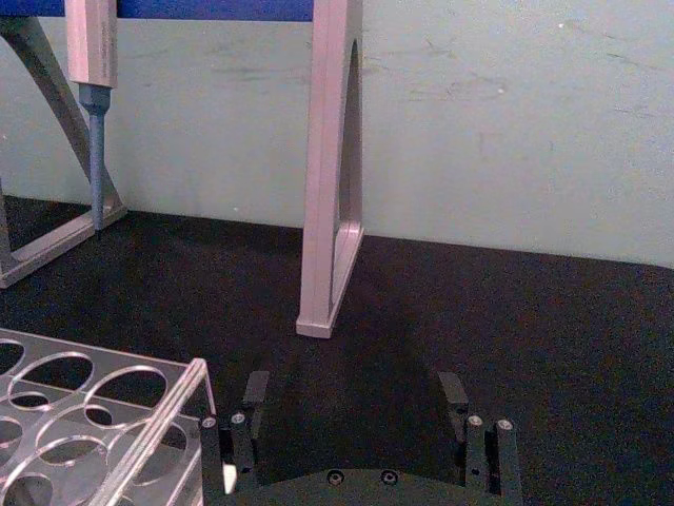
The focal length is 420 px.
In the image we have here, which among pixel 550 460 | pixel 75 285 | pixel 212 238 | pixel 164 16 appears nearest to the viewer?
pixel 550 460

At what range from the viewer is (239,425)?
134mm

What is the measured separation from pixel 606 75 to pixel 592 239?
0.153 metres

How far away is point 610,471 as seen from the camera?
0.712 ft

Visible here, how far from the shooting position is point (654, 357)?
292 mm

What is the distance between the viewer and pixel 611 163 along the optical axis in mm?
374

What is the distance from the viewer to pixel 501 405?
0.253m

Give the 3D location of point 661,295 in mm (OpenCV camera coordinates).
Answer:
(288, 37, 361)

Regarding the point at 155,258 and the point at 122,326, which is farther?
the point at 155,258

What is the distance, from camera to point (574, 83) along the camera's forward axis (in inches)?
13.79

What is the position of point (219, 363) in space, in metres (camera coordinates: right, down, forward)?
(-0.077, 0.074, 0.279)

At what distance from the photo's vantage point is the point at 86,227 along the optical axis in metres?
0.428

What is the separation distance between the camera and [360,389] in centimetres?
26.3

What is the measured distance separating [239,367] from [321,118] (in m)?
0.171

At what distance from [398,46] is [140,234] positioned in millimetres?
319

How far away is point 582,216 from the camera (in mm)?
400

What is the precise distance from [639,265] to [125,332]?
468 mm

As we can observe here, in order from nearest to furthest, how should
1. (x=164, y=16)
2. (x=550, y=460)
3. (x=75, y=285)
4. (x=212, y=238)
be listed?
(x=550, y=460) → (x=164, y=16) → (x=75, y=285) → (x=212, y=238)

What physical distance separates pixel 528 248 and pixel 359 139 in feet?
0.693

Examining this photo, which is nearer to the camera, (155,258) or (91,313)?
(91,313)

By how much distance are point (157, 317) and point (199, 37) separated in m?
0.268

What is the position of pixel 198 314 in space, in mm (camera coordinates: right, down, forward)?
(-106, 48, 323)

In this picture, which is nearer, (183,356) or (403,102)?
(183,356)
